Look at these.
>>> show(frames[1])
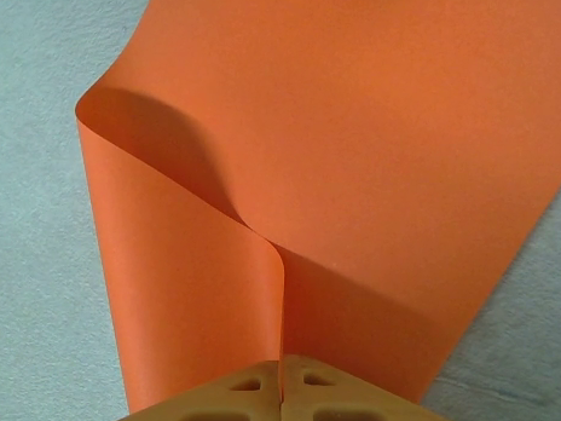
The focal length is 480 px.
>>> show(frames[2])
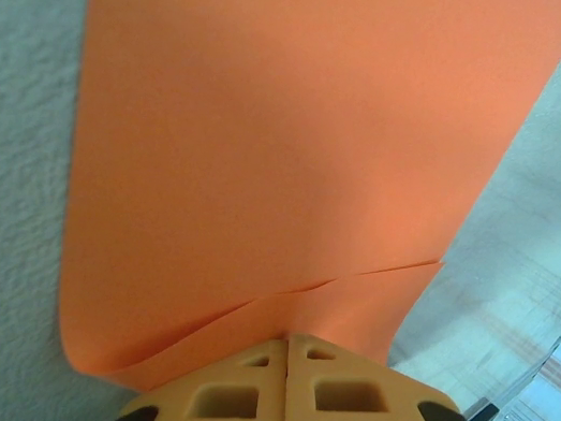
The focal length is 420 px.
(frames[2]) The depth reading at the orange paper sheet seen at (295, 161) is 6.5 centimetres.
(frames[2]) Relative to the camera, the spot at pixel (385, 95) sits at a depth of 6.9 centimetres.
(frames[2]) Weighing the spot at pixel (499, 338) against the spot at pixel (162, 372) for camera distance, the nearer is the spot at pixel (162, 372).
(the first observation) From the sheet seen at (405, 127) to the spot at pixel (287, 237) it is 3.1 centimetres.
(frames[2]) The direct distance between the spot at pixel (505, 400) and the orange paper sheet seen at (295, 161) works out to 60.0 centimetres.
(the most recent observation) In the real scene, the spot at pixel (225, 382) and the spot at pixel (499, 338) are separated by 24.7 centimetres, point to point.
